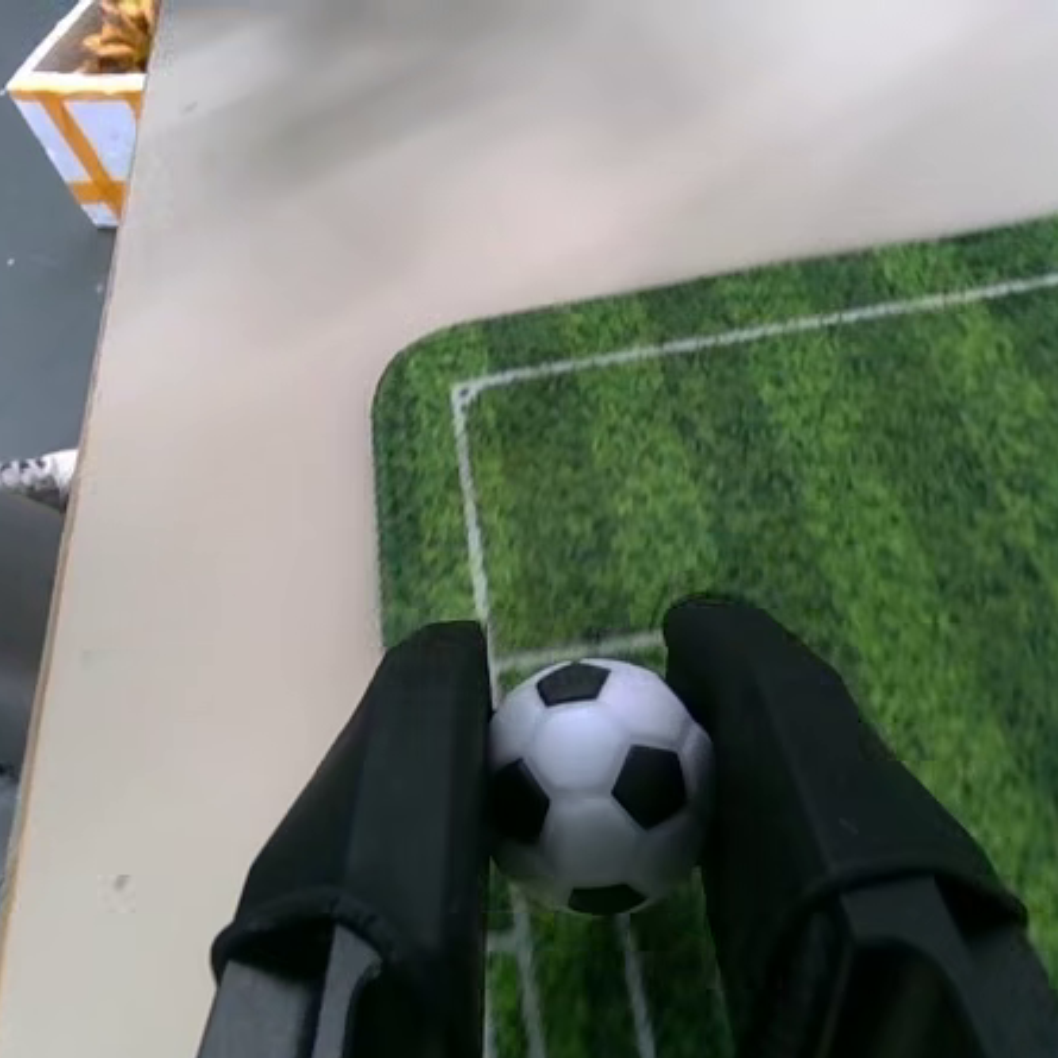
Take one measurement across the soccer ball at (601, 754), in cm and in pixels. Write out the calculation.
Physical size ≈ 2.2 cm
Opposite edges: (601, 659), (601, 914)
Size in pixels = 914 − 659 = 255 px
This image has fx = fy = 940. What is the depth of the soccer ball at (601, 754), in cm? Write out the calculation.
Distance from the camera = focal length × physical size ÷ size in pixels = 940 × 2.2 ÷ 255 = 8.1 cm
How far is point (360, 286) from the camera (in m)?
0.176
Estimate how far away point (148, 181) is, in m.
0.209
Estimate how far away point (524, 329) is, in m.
0.159
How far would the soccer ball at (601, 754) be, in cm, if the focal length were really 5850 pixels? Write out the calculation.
Distance from the camera = focal length × physical size ÷ size in pixels = 5850 × 2.2 ÷ 255 = 50.5 cm
